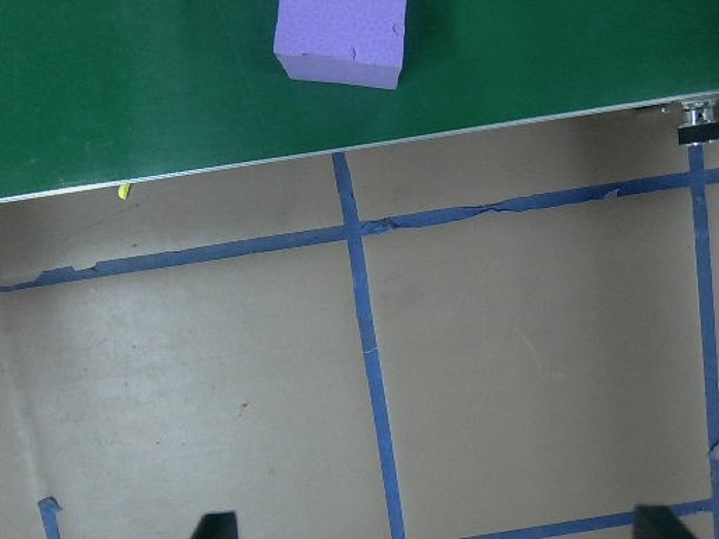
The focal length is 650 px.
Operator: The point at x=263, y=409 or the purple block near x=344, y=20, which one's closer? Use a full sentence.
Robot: Comparing the purple block near x=344, y=20 and the point at x=263, y=409, the smaller distance from the camera belongs to the purple block near x=344, y=20.
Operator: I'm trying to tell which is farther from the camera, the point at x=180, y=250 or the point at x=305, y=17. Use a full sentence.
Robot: Of the point at x=180, y=250 and the point at x=305, y=17, the more distant from the viewpoint is the point at x=180, y=250.
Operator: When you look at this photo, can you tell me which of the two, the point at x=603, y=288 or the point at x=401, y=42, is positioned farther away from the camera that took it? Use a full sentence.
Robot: Of the point at x=603, y=288 and the point at x=401, y=42, the more remote from the camera is the point at x=603, y=288.
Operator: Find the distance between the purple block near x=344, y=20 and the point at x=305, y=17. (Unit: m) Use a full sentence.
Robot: The distance of the purple block near x=344, y=20 from the point at x=305, y=17 is about 0.019 m.
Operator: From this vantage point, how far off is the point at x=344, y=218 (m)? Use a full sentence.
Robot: The z-distance from the camera to the point at x=344, y=218 is 0.442 m.
